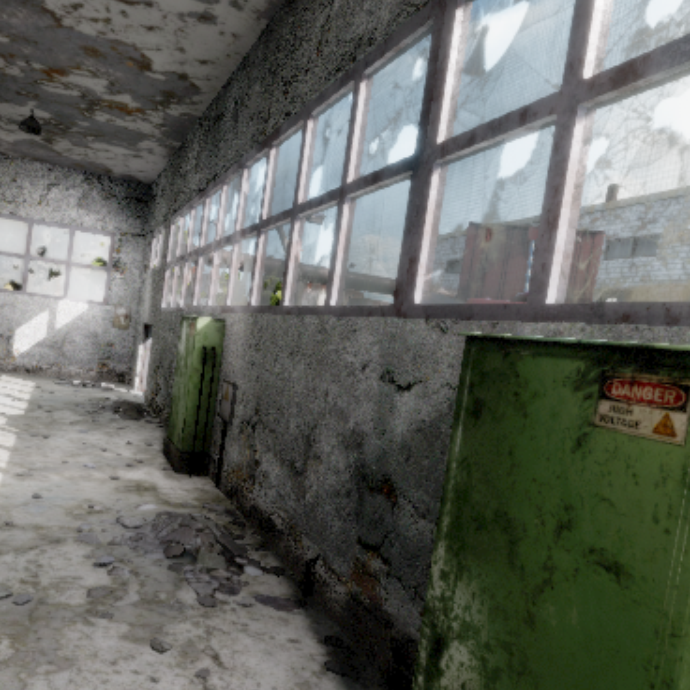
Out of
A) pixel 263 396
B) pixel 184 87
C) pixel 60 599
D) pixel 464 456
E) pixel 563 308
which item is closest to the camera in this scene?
pixel 464 456

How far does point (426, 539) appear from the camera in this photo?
161 inches

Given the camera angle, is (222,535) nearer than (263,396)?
Yes

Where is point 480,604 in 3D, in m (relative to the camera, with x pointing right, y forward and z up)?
(0.61, 2.88, -1.22)

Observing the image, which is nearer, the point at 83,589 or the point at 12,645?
the point at 12,645

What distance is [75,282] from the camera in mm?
39436

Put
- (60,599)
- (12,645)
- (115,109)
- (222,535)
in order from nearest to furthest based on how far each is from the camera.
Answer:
(12,645) → (60,599) → (222,535) → (115,109)

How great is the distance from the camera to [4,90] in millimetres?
12435

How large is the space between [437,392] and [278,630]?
233cm

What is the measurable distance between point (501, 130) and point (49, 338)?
18.3 meters

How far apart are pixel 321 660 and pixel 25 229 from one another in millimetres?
24515

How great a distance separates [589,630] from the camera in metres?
2.38

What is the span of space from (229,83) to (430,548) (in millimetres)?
9562

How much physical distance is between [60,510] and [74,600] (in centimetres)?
227

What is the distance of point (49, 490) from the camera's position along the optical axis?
713 centimetres

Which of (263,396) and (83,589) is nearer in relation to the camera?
(83,589)

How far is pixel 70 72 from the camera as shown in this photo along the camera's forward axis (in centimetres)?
1123

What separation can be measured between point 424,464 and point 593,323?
4.98ft

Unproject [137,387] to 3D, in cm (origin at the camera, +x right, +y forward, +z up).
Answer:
(-669, 1839, -137)

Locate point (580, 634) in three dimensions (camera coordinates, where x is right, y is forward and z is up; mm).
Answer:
(872, 2406, -1109)

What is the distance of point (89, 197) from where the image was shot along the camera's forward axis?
19.1m

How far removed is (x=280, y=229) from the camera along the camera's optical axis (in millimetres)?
24583

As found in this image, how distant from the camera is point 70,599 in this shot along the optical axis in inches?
177
